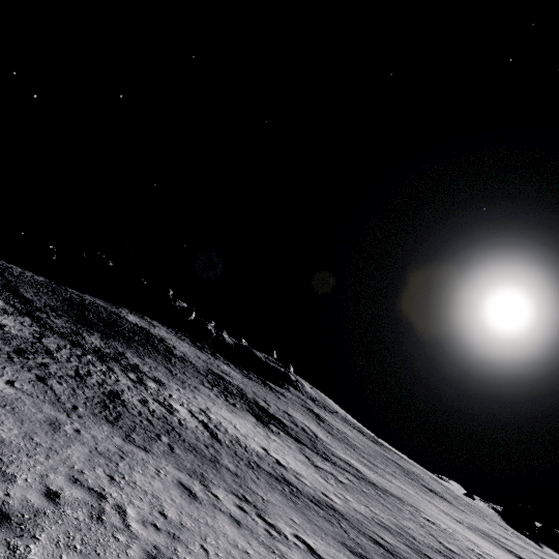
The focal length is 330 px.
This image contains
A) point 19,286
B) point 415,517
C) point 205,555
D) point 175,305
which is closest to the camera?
point 205,555

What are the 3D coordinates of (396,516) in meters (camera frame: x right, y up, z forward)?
(7.19, -14.59, 20.63)

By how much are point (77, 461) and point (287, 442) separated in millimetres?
21074

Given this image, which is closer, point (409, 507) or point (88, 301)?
point (409, 507)

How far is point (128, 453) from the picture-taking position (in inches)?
385

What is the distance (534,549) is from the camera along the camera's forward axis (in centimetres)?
5021

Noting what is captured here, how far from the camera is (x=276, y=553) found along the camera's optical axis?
27.0 feet

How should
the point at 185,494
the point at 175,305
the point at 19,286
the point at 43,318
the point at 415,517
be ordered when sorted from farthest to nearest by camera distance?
the point at 175,305
the point at 19,286
the point at 43,318
the point at 415,517
the point at 185,494

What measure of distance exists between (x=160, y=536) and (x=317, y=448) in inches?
1073

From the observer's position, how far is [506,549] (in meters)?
32.7

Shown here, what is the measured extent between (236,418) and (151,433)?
1321 cm

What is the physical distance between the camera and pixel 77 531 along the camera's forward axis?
538 cm

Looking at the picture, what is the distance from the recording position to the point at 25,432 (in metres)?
7.96

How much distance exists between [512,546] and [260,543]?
4506 cm

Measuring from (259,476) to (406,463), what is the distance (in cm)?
5971

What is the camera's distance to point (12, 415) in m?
8.53

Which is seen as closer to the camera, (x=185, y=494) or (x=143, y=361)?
(x=185, y=494)

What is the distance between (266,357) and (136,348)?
50.4 metres

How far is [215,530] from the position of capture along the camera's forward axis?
7787 mm

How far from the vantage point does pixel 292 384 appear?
6695 cm

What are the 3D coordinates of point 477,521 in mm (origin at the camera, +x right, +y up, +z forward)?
(25995, -31901, 44330)

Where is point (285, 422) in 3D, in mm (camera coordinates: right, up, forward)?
(531, -14848, 34255)

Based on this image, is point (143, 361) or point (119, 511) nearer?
point (119, 511)
